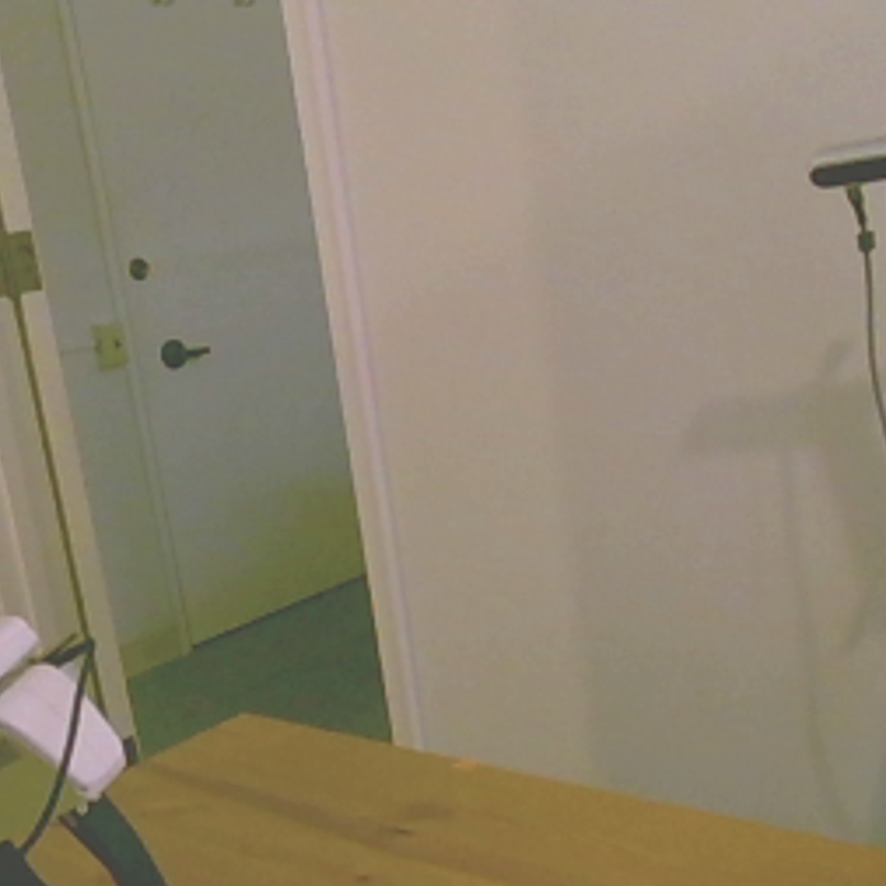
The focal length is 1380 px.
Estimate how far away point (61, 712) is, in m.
0.74
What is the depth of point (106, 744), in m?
0.75
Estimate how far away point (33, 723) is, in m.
0.73
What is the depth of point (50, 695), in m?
0.74
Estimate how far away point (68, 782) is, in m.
0.74
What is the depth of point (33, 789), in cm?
76.0
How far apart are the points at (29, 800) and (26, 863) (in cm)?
9.9
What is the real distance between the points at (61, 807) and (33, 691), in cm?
7.4
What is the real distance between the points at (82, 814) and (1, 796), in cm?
5.0
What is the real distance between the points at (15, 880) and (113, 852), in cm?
9.7
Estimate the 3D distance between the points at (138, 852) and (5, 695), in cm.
12.8
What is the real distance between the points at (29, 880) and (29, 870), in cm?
0.6
